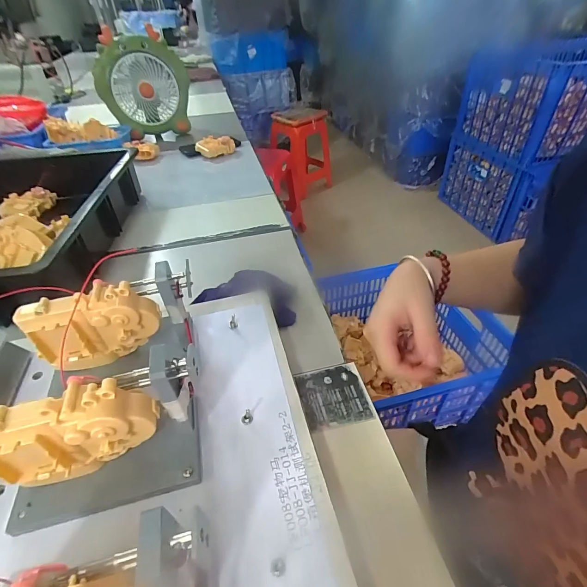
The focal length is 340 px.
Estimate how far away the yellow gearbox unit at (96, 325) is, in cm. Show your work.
Edge pixels: (34, 346), (156, 303)
Actual size ≈ 10.9 cm
Apparent size = √((156 − 34)² + (346 − 303)²) = 129 px
Distance from the camera = focal length × actual size / apparent size = 340 × 10.9 / 129 = 28.7 cm
